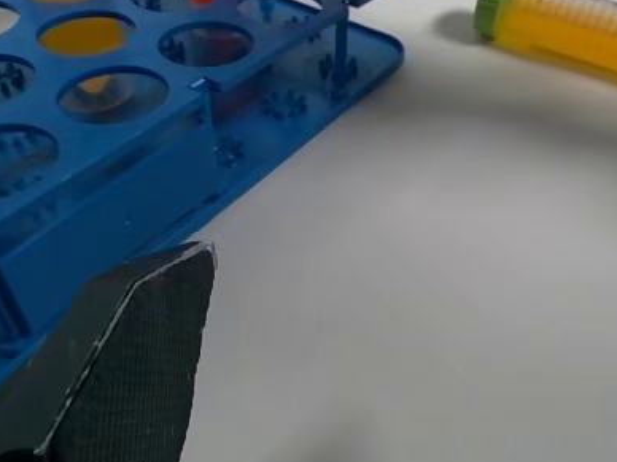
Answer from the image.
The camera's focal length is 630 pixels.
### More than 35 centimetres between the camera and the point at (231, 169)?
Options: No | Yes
No

